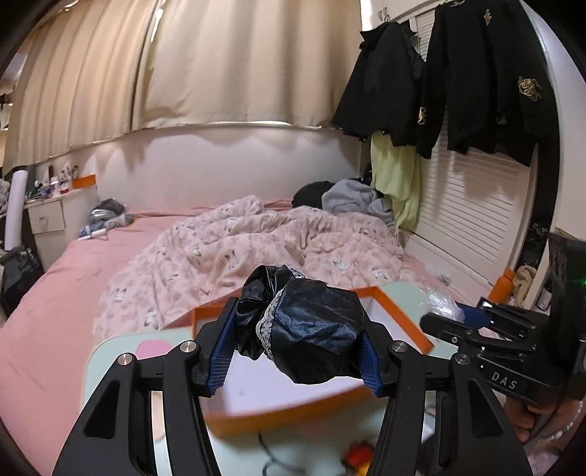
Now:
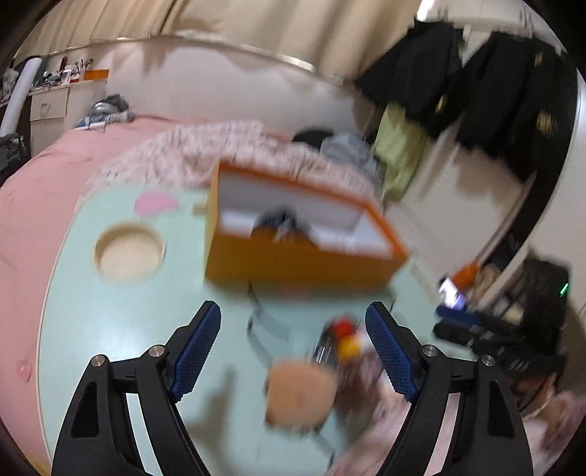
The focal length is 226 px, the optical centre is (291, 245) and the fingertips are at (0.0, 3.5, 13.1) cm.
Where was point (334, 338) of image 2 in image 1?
[352, 467]
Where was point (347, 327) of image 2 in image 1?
[366, 450]
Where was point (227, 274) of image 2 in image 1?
[235, 432]
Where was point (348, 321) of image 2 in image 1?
[367, 444]
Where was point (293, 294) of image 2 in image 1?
[307, 429]
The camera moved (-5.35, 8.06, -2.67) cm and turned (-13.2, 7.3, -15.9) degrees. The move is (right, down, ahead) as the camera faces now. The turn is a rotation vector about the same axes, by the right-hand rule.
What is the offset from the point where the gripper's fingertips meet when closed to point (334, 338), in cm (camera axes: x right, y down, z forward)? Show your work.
In image 1: (352, 467)
Lens distortion: significant, but it mostly cancels in the depth
With the camera's turn undone = (352, 467) rotated by (13.2, -7.3, 15.9) degrees = (269, 384)
Shift in x = 269 - 334 = -65 px
Pixels from centre = 269 - 291 = -22 px
Depth = (focal length * move right - pixels from centre * move ahead) / shift = (226 * (-5.35) - (-22) * (-2.67)) / (-65) = (-1209.1 - 58.74) / (-65) = -1267.84 / (-65) = 19.5 cm
Right of the camera: about 4.0 cm
Down from the camera: about 8.7 cm
Offset = (right, down, depth) - fingertips = (4.0, 8.7, 19.5) - (0.0, 3.5, 13.1) = (4.0, 5.2, 6.4) cm
Between the fingers? no
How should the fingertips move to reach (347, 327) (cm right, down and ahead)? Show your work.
In image 1: (366, 450)
Lens distortion: significant, but it mostly cancels in the depth
With the camera's turn undone = (366, 450) rotated by (13.2, -7.3, 15.9) degrees = (284, 375)
Shift in x = 284 - 347 = -63 px
Pixels from centre = 284 - 291 = -7 px
Depth = (focal length * move right - pixels from centre * move ahead) / shift = (226 * (-5.35) - (-7) * (-2.67)) / (-63) = (-1209.1 - 18.69) / (-63) = -1227.79 / (-63) = 19.5 cm
Right of the camera: about 5.1 cm
Down from the camera: about 7.6 cm
Offset = (right, down, depth) - fingertips = (5.1, 7.6, 19.5) - (0.0, 3.5, 13.1) = (5.1, 4.1, 6.4) cm
Between the fingers? no
